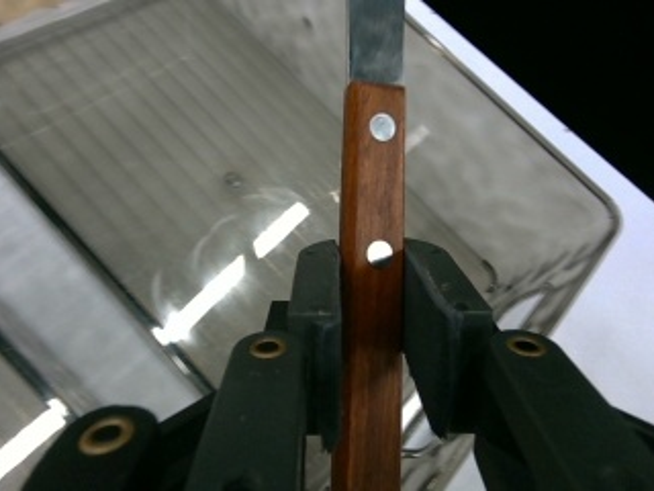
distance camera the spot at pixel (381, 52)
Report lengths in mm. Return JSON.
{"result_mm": 79}

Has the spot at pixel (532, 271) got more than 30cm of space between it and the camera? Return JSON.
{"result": false}

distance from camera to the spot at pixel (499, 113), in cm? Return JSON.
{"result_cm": 17.9}

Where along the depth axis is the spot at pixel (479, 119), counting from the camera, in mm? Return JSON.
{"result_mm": 188}

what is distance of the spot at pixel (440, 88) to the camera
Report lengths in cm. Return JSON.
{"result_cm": 19.4}

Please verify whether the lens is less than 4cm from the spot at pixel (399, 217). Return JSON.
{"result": false}

